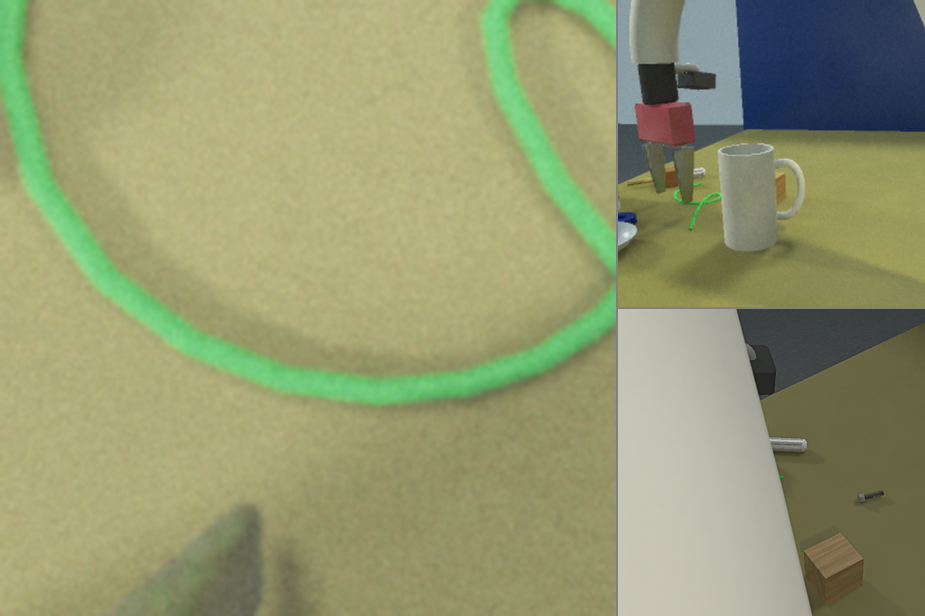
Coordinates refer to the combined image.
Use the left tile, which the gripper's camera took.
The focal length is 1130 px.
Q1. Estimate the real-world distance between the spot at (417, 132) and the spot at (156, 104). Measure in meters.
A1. 0.04 meters

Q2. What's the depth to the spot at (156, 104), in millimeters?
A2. 175 millimeters

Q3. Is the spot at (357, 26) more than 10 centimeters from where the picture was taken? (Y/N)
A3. Y

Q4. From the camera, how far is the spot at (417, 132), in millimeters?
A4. 171 millimeters

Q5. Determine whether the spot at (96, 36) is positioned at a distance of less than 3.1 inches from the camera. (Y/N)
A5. N

